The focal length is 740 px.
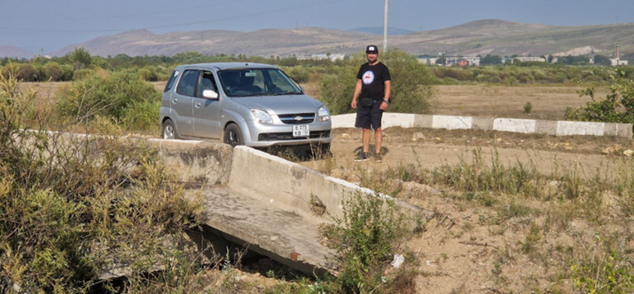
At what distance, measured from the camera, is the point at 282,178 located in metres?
9.34

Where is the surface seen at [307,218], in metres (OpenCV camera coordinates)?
(-0.12, 0.85, 8.79)

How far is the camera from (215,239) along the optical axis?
28.9ft

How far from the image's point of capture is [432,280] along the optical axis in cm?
698

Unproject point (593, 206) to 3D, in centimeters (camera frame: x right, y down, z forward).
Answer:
(297, 64, 795)

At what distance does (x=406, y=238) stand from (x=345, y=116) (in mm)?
11213

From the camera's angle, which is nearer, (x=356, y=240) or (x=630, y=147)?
(x=356, y=240)

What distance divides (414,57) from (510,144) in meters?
7.03

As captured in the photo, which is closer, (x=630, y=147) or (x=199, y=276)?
(x=199, y=276)

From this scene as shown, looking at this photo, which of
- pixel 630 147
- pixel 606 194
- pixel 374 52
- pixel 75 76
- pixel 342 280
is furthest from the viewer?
pixel 75 76

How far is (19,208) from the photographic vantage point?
705cm

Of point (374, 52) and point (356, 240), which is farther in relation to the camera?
point (374, 52)

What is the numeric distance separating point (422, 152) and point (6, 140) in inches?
318

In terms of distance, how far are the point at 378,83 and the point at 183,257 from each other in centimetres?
498

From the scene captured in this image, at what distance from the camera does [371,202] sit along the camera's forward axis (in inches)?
289

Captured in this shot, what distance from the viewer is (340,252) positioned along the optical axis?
24.2ft

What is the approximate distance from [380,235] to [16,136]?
12.9 feet

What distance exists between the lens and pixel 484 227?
308 inches

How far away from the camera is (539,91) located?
4109 cm

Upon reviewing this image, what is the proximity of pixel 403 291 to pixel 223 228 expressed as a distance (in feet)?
7.92

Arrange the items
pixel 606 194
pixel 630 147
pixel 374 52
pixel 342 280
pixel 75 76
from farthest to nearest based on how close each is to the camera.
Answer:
1. pixel 75 76
2. pixel 630 147
3. pixel 374 52
4. pixel 606 194
5. pixel 342 280

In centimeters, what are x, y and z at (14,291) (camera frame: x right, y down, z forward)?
(-285, 136, 699)

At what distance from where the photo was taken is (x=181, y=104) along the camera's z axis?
13422 mm
